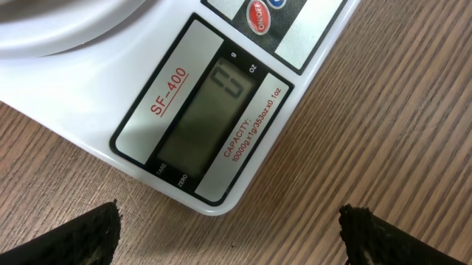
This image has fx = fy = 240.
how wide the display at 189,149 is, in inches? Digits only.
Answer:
0.8
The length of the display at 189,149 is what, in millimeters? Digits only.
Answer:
52
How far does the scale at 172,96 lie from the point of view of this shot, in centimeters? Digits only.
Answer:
10.2
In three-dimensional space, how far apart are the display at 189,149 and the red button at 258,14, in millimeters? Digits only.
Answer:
68
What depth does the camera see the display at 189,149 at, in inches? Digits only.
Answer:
4.2
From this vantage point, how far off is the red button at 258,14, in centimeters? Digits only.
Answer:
10.7
